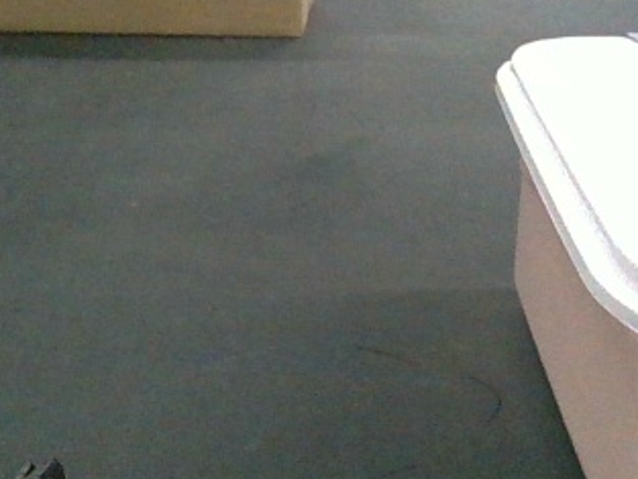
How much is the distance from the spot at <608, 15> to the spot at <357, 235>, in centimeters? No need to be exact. 92 cm
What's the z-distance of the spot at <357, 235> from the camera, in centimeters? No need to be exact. 63 cm
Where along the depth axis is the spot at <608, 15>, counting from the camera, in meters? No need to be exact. 1.35 m
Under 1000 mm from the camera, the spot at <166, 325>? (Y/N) Y
